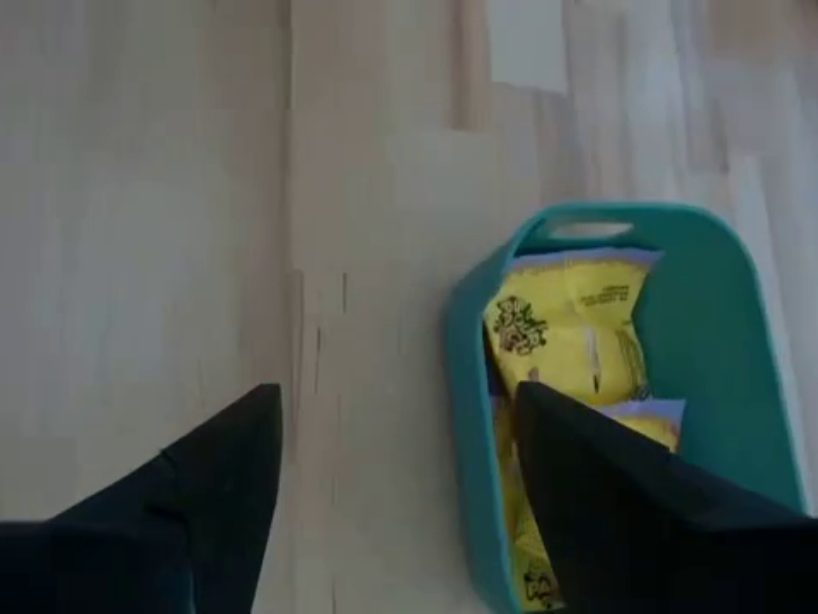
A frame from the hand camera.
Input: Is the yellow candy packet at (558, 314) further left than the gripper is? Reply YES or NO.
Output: NO
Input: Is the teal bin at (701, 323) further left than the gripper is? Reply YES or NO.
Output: NO
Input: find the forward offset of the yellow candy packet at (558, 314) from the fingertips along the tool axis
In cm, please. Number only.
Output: 9.8
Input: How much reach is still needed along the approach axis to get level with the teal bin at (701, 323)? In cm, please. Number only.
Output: 10.0
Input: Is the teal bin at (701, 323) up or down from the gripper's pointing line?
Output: down
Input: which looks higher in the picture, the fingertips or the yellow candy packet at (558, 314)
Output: the yellow candy packet at (558, 314)
